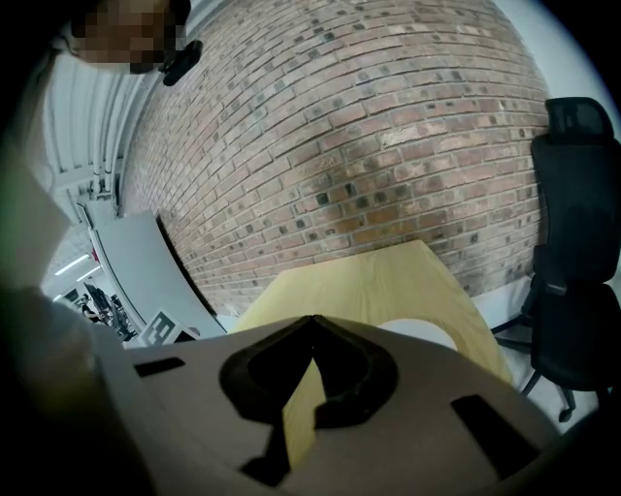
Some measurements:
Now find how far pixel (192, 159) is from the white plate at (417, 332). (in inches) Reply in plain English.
The estimated distance from pixel (192, 159) to the white plate at (417, 332) is 43.7 in.
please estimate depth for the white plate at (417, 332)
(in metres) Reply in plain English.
From where the picture was taken, the white plate at (417, 332) is about 0.183 m away.
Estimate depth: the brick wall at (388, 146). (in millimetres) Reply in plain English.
The brick wall at (388, 146) appears at a camera distance of 386 mm.
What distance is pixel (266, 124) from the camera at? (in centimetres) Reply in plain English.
Measured from the camera, pixel (266, 124) is 45.3 cm away.
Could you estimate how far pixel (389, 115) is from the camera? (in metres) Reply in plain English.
Pixel (389, 115) appears at a camera distance of 0.343 m.
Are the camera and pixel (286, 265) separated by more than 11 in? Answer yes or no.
Yes
